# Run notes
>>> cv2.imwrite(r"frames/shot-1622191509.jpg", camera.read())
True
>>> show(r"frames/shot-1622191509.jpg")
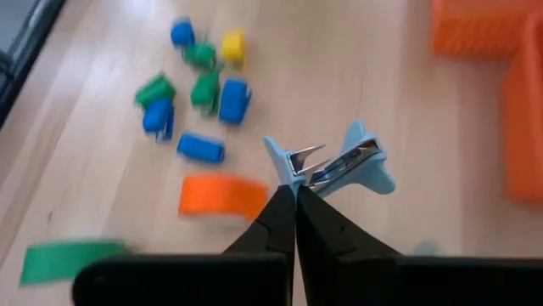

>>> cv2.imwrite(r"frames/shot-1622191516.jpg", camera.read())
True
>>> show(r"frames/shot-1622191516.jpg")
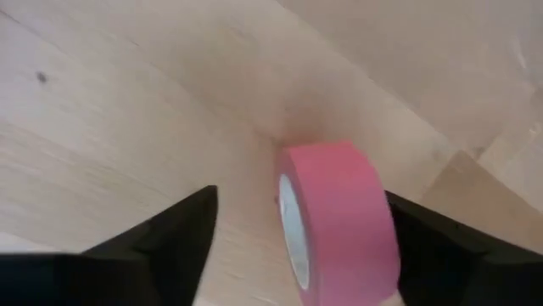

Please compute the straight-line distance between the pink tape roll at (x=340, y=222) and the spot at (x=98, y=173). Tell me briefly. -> Close to 0.101 metres.
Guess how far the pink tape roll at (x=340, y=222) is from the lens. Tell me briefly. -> Depth: 0.073 metres.
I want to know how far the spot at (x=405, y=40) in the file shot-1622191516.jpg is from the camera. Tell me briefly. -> Roughly 0.122 metres.
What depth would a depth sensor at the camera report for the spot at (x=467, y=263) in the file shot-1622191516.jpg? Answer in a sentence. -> The camera is 0.060 metres from the spot at (x=467, y=263) in the file shot-1622191516.jpg.
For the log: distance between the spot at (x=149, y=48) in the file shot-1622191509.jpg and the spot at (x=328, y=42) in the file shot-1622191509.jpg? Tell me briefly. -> About 0.196 metres apart.
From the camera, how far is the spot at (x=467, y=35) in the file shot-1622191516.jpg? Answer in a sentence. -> I'd estimate 0.127 metres.
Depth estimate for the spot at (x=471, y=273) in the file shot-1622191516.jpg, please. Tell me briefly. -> Depth: 0.059 metres.
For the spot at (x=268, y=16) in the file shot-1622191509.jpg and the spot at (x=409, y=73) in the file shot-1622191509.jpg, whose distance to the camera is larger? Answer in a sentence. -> It would be the spot at (x=268, y=16) in the file shot-1622191509.jpg.
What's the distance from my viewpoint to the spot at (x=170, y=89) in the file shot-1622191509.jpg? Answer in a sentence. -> I'd say 0.267 metres.
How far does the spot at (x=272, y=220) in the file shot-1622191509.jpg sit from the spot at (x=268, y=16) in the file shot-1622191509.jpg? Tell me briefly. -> About 0.264 metres, straight-line.
